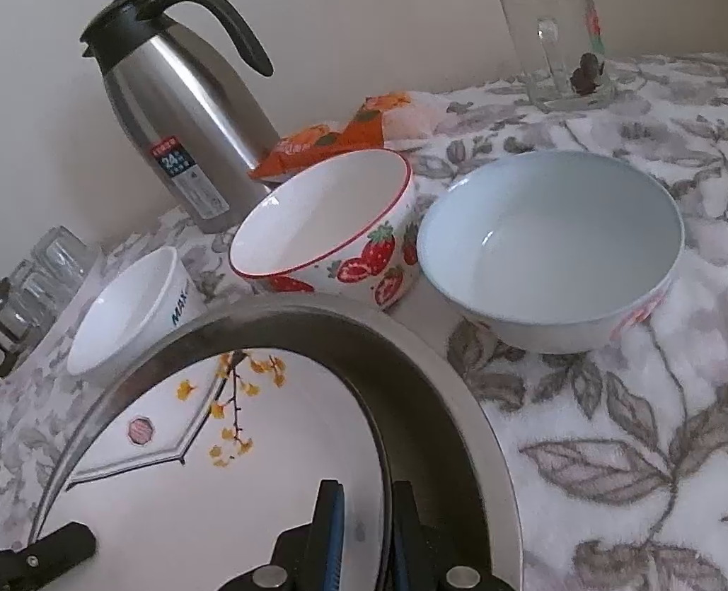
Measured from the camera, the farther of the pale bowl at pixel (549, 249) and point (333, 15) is point (333, 15).
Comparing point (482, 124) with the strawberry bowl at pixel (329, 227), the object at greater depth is point (482, 124).
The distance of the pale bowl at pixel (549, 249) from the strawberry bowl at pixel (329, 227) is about 0.148 m.
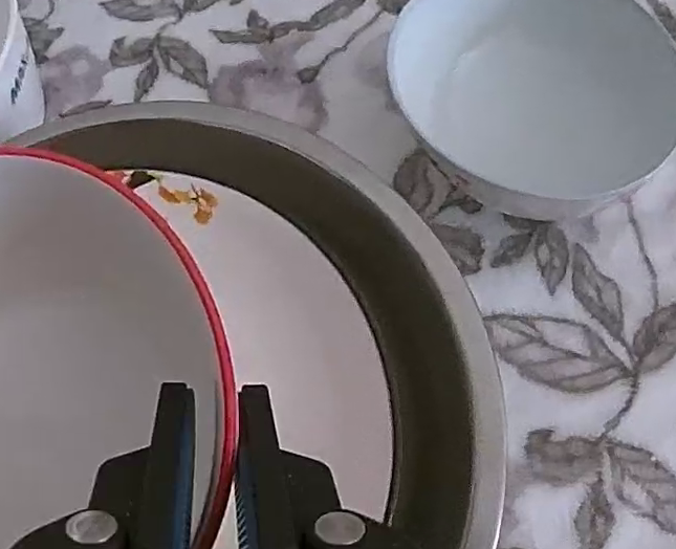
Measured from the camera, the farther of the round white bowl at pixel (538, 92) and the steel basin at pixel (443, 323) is the round white bowl.
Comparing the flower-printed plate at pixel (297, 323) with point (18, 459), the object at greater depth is the flower-printed plate at pixel (297, 323).
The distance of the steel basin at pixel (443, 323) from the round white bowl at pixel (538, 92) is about 0.126 m.
